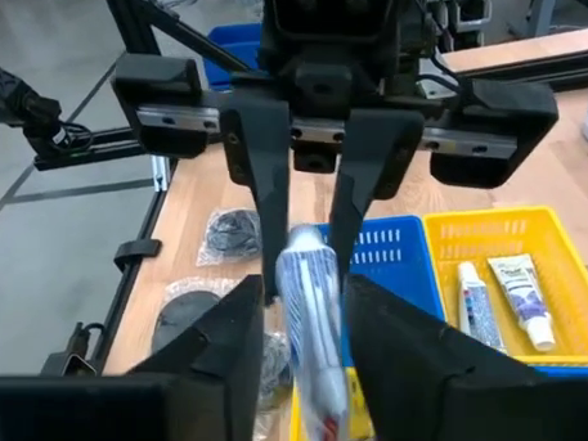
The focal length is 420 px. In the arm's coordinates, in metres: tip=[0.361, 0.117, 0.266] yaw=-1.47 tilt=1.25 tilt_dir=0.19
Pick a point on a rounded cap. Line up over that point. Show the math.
Rounded cap: pixel (538, 325)
Spot straight below the gripper: (310, 316)
Gap right in the image ≈ 0.156 m
Gap up in the image ≈ 0.131 m (measured in the arm's xy plane; from this camera angle, the point appears below the landing spot)
Image right, in the arm's axes = (cos(yaw), sin(yaw)) = (cos(-1.47), sin(-1.47)) = (0.101, -0.995)
Image up, in the arm's axes = (-sin(yaw), cos(yaw)) = (0.995, 0.101)
Move = gap right · image right + gap up · image up = 0.156 · (0.101, -0.995) + 0.131 · (0.995, 0.101) = (0.146, -0.142) m
Goal = tip + move = (0.361, 0.117) + (0.146, -0.142) = (0.507, -0.025) m
Distance to move = √(0.146² + (-0.142)²) = 0.204 m
Lined up already (within 0.02 m)? 0.204 ≥ 0.02, so no
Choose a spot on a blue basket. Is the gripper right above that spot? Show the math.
Blue basket: pixel (393, 260)
Spot straight below the gripper: (310, 316)
Gap right in the image ≈ 0.065 m
Gap up in the image ≈ 0.234 m
Image right, in the arm's axes = (cos(yaw), sin(yaw)) = (cos(-1.47), sin(-1.47)) = (0.101, -0.995)
Image up, in the arm's axes = (-sin(yaw), cos(yaw)) = (0.995, 0.101)
Move = gap right · image right + gap up · image up = 0.065 · (0.101, -0.995) + 0.234 · (0.995, 0.101) = (0.239, -0.041) m
Goal = tip + move = (0.361, 0.117) + (0.239, -0.041) = (0.600, 0.076) m
Distance to move = √(0.239² + (-0.041)²) = 0.242 m
Lined up (within 0.02 m)? 0.242 ≥ 0.02, so no
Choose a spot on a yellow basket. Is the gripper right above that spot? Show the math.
Yellow basket: pixel (472, 235)
Spot straight below the gripper: (310, 316)
Gap right in the image ≈ 0.139 m
Gap up in the image ≈ 0.225 m
Image right, in the arm's axes = (cos(yaw), sin(yaw)) = (cos(-1.47), sin(-1.47)) = (0.101, -0.995)
Image up, in the arm's axes = (-sin(yaw), cos(yaw)) = (0.995, 0.101)
Move = gap right · image right + gap up · image up = 0.139 · (0.101, -0.995) + 0.225 · (0.995, 0.101) = (0.238, -0.116) m
Goal = tip + move = (0.361, 0.117) + (0.238, -0.116) = (0.599, 0.001) m
Distance to move = √(0.238² + (-0.116)²) = 0.265 m
Lined up (within 0.02 m)? 0.265 ≥ 0.02, so no
